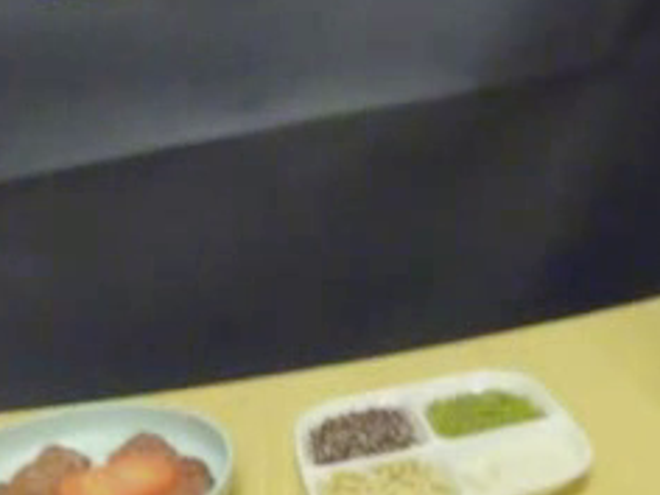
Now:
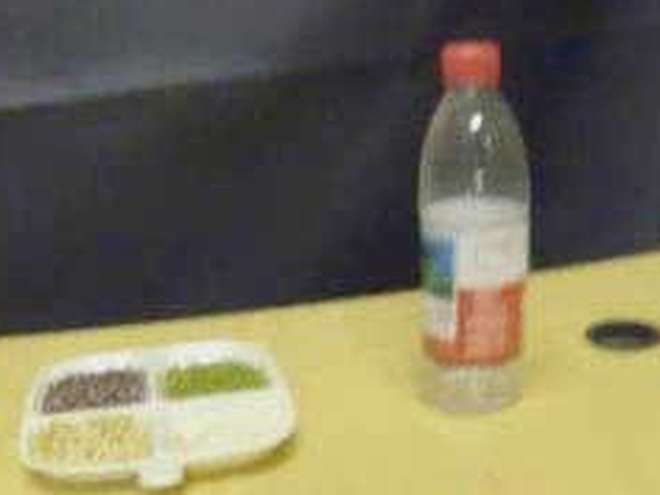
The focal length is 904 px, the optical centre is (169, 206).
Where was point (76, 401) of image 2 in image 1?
[350, 446]
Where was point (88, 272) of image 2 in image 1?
[300, 306]
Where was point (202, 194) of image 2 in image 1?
[413, 219]
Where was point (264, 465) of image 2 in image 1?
out of view
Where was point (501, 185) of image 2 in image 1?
out of view
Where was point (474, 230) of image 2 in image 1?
out of view
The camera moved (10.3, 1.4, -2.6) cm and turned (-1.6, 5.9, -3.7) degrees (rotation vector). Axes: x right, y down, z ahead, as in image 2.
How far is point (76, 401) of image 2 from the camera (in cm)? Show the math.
In image 1: (350, 446)
Lens distortion: too large to triangulate
Depth ≈ 54.5 cm
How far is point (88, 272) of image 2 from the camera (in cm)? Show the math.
In image 1: (300, 306)
Lens distortion: too large to triangulate
Depth ≈ 82.4 cm
